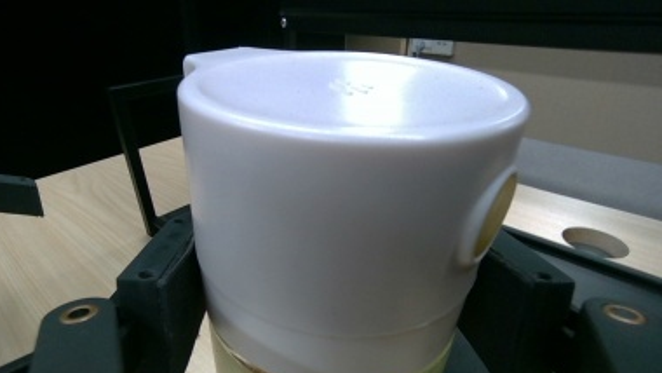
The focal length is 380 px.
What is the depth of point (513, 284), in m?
0.070
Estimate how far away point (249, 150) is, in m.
0.044
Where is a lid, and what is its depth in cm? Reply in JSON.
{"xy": [342, 190], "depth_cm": 4.3}
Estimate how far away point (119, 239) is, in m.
0.353
